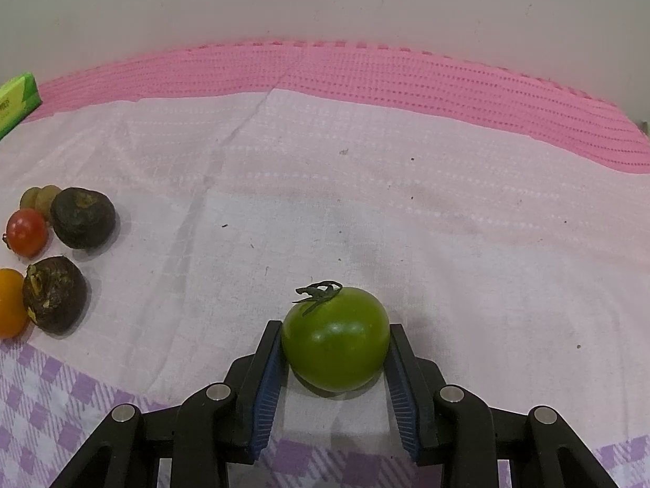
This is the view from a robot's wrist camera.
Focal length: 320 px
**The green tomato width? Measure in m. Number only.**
0.037

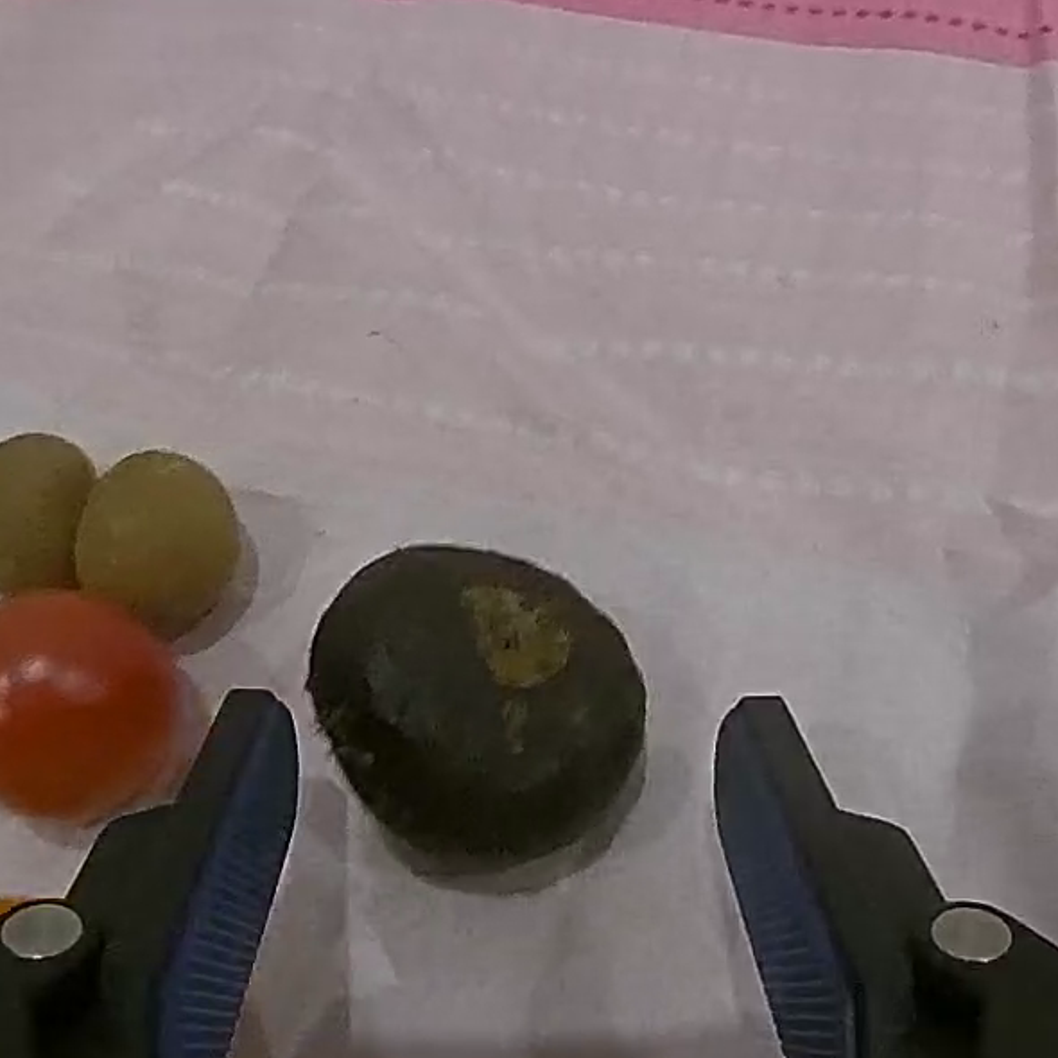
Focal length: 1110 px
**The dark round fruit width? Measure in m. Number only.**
0.040

